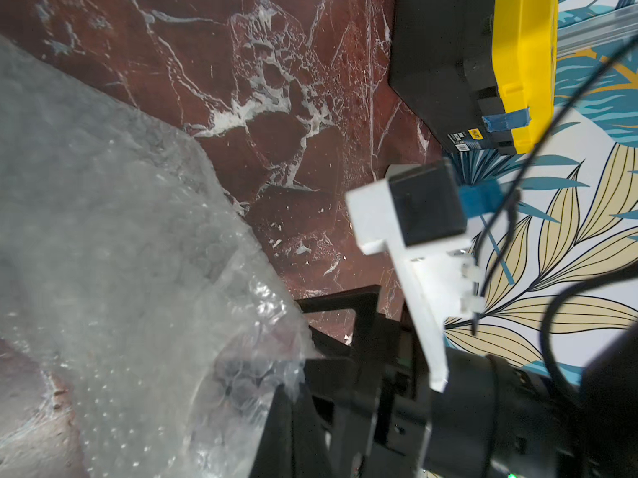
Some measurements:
camera range to the surface at <57, 466>: 14.3 cm
the surface at <492, 158> vs the surface at <532, 51> nearer: the surface at <532, 51>
depth order the surface at <235, 121> vs the surface at <520, 222> - farther: the surface at <520, 222>
the surface at <509, 147> distance to camera: 58.4 cm
